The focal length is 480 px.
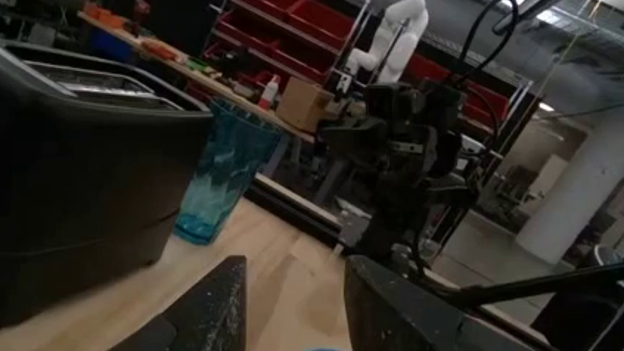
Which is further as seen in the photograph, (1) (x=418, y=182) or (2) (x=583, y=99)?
(2) (x=583, y=99)

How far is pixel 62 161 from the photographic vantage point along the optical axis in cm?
27.1

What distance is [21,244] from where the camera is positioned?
27.7 cm

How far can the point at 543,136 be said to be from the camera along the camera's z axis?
530.2cm

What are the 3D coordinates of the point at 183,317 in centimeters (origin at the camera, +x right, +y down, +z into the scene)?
(-2.0, 2.2, 7.1)

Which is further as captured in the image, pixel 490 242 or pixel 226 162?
pixel 490 242

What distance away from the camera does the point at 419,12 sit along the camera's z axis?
252.8 cm

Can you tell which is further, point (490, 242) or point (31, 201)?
point (490, 242)

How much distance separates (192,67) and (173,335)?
3.15 meters

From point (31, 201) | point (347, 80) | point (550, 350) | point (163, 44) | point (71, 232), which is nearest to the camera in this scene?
point (31, 201)

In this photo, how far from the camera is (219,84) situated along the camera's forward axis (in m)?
2.88

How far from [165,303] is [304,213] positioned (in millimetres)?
440

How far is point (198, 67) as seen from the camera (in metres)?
3.14

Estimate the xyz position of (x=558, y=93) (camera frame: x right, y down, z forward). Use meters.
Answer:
(2.498, -0.830, 5.208)

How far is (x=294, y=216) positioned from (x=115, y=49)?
8.921 feet

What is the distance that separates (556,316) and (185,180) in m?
1.23

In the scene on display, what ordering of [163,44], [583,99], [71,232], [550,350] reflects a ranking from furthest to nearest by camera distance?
[583,99] → [163,44] → [550,350] → [71,232]

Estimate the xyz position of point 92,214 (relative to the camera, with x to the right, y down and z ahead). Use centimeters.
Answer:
(-15.4, 2.7, 31.9)

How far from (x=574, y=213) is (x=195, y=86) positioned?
4304mm

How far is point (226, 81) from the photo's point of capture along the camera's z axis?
3081 mm

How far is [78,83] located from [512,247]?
222.48 inches

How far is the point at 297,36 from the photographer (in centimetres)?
419.0

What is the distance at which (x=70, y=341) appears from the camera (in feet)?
1.00
